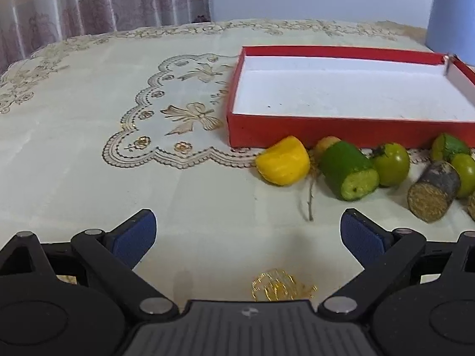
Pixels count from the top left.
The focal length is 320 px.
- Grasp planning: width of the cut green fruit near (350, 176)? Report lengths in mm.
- roughly 36 mm
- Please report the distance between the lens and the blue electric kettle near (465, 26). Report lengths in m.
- roughly 0.452 m
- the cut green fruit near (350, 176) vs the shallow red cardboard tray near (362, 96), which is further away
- the shallow red cardboard tray
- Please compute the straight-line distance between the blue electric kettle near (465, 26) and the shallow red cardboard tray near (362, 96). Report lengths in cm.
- roughly 32.1 cm
